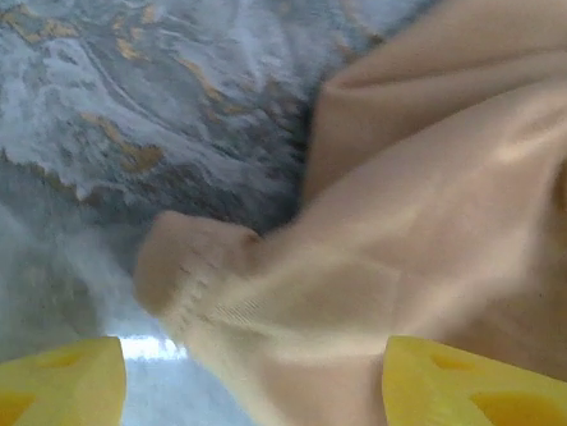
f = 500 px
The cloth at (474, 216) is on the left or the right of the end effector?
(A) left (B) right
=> (B)
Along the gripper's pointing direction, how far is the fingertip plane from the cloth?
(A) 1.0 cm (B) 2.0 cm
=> (B)
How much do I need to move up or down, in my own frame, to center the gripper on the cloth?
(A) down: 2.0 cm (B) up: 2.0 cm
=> (B)
